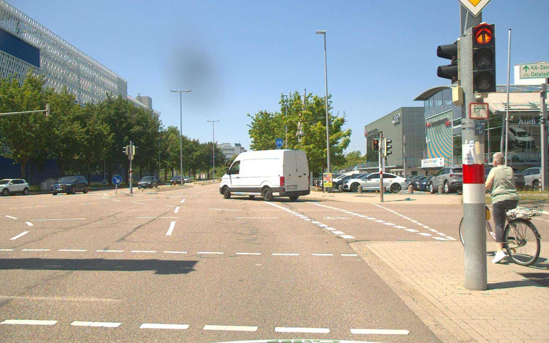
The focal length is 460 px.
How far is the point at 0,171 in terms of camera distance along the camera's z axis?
74.5 m

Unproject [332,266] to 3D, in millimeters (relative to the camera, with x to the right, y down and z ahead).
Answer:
(857, 1491, 7390)

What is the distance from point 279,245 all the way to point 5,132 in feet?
173

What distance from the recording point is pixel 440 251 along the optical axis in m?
8.72

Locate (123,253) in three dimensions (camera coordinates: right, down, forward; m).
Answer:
(-2.80, 1.46, 8.33)

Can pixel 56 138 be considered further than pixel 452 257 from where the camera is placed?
Yes

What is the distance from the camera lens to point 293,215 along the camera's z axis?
15344 mm

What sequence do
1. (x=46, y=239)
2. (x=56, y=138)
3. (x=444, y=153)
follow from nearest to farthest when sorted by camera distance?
(x=46, y=239), (x=56, y=138), (x=444, y=153)

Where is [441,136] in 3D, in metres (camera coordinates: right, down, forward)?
(20.44, -3.87, 58.15)

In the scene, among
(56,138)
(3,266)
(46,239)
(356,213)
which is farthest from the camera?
(56,138)

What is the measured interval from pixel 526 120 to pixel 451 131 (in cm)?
1320

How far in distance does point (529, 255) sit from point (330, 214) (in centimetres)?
872

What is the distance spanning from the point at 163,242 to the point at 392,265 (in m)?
4.79

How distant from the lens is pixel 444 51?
20.6ft

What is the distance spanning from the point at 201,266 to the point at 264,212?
9.48 m

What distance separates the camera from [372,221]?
1373 centimetres

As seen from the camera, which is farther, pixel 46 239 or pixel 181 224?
pixel 181 224

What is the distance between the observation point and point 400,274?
6.89 m

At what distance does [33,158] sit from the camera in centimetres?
6251

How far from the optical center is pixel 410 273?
22.2 feet

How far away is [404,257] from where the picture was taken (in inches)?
317

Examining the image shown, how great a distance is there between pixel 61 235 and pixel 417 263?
7.84 m
